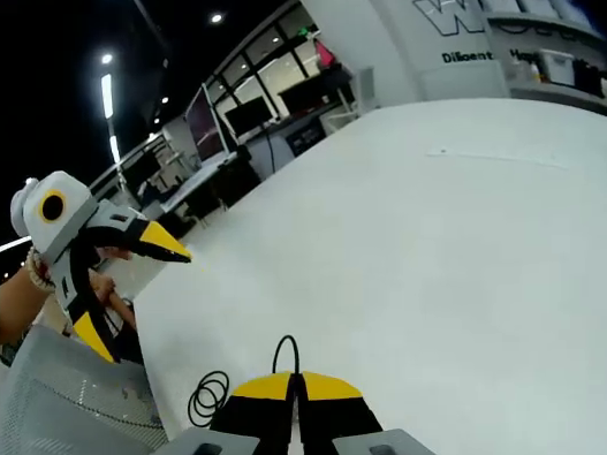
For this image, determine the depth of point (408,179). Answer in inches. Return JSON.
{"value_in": 14.2}
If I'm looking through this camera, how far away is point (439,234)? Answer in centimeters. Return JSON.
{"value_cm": 23.6}
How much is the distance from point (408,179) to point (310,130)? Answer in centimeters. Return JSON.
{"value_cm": 196.8}
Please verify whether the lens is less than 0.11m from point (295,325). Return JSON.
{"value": false}
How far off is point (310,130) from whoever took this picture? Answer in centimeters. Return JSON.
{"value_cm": 214.6}
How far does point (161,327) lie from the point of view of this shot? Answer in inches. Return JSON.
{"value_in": 12.4}
